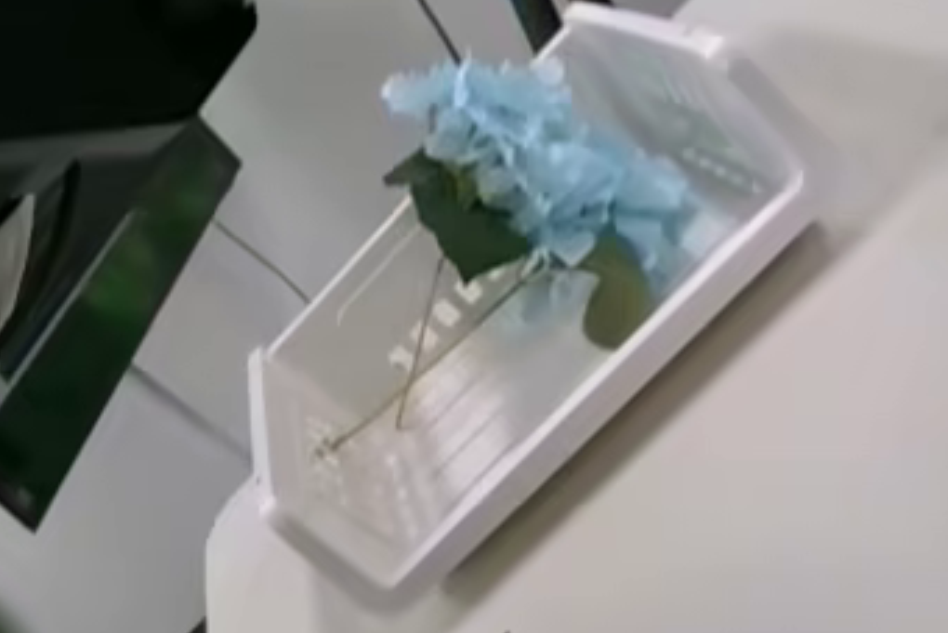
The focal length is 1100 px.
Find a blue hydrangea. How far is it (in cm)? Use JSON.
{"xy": [528, 143], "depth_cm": 64.4}
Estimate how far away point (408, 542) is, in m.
0.688
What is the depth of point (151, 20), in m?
0.168
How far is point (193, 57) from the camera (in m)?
0.172
